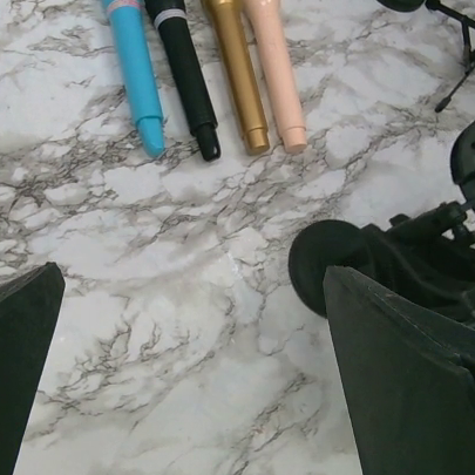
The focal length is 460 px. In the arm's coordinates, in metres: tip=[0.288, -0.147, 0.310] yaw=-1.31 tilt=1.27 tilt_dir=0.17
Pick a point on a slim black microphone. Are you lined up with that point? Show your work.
Slim black microphone: pixel (163, 4)
Where the gripper would land if lowered straight down: (117, 360)
Offset right in the picture ~ 0.018 m
Offset up in the picture ~ 0.375 m
Picture right, in the arm's axes = (cos(yaw), sin(yaw)) = (cos(-1.31), sin(-1.31)) = (0.258, -0.966)
Picture up, in the arm's axes = (-sin(yaw), cos(yaw)) = (0.966, 0.258)
Move = offset right * picture right + offset up * picture up = 0.018 * (0.258, -0.966) + 0.375 * (0.966, 0.258) = (0.367, 0.079) m
Goal = tip + move = (0.288, -0.147) + (0.367, 0.079) = (0.655, -0.068) m
Distance to move = sqrt(0.367**2 + 0.079**2) = 0.375 m
Lined up (within 0.02 m)? 0.375 >= 0.02, so no
